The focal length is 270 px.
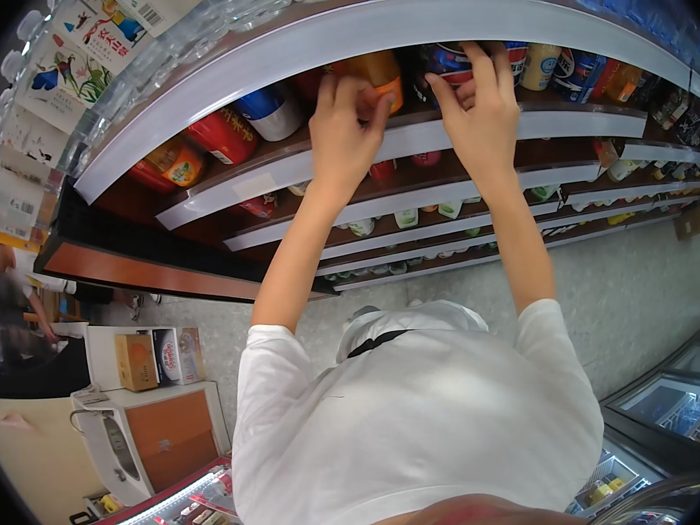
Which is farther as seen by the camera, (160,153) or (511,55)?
(160,153)

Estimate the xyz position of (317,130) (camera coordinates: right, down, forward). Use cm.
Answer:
(-3.3, -12.8, 24.0)

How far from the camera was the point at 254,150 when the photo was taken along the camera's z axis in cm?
33.3

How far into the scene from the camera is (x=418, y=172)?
0.475 meters

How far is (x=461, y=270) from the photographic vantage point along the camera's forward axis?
1356mm

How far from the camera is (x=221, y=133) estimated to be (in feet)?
0.904

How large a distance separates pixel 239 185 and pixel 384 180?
273mm

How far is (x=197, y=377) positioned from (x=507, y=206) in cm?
188.9

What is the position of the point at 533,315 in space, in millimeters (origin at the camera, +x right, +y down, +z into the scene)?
(233, 69, 282)

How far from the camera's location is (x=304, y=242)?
291 mm

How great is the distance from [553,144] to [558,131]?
0.201 metres

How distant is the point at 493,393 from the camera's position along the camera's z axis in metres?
0.221

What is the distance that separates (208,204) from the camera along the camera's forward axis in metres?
0.368

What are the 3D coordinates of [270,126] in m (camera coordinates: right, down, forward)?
(-0.102, -0.173, 0.302)

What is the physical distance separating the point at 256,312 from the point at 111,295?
214.7 centimetres

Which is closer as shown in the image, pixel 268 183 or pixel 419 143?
pixel 419 143

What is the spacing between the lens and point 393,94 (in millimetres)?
242

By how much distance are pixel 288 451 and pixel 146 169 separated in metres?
0.414

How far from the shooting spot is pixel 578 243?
105.3 cm

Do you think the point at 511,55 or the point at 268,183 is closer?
the point at 511,55

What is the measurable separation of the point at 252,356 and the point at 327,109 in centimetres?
28.6
